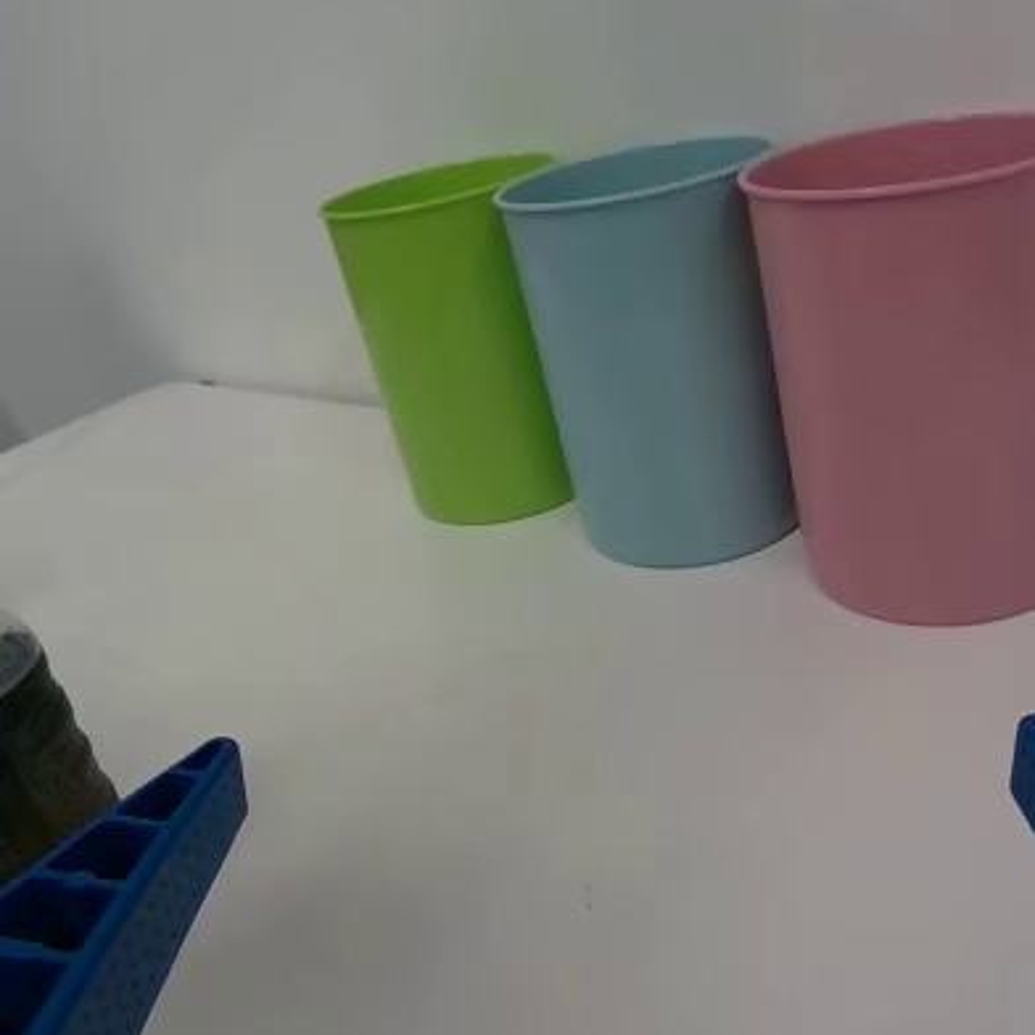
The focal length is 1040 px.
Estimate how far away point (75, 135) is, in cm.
106.8
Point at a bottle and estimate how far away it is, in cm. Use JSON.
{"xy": [40, 748], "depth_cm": 40.6}
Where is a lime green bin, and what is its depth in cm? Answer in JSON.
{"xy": [450, 339], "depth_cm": 64.3}
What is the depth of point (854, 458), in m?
0.491
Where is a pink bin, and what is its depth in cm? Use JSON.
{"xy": [935, 365], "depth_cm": 45.3}
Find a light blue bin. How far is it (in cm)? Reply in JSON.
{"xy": [664, 355], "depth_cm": 54.5}
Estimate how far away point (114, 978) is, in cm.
10.0
